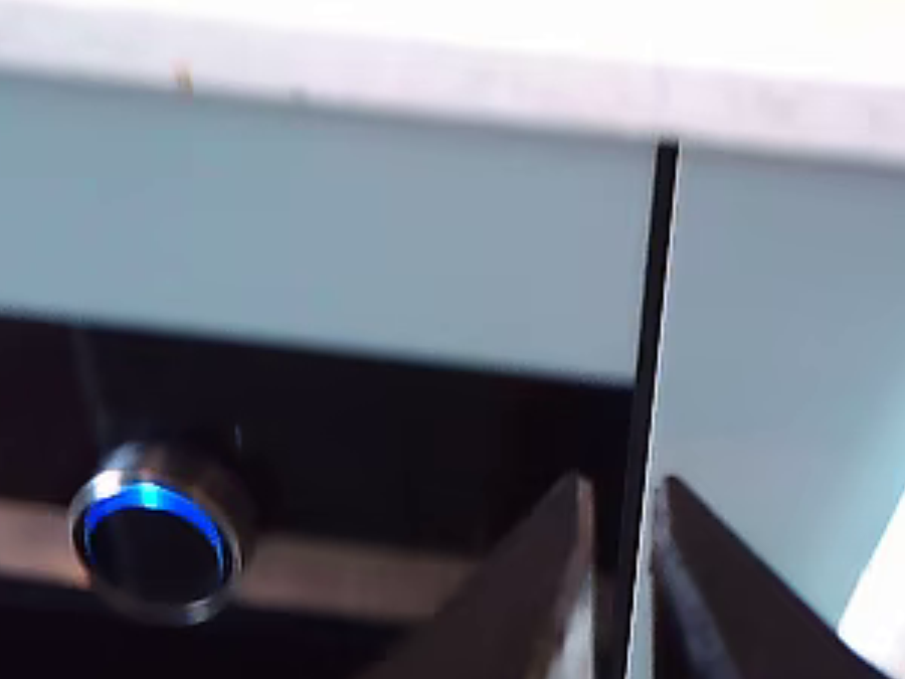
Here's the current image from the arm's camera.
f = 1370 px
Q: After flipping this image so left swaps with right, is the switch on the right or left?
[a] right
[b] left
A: a
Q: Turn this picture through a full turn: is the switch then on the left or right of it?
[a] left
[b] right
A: a
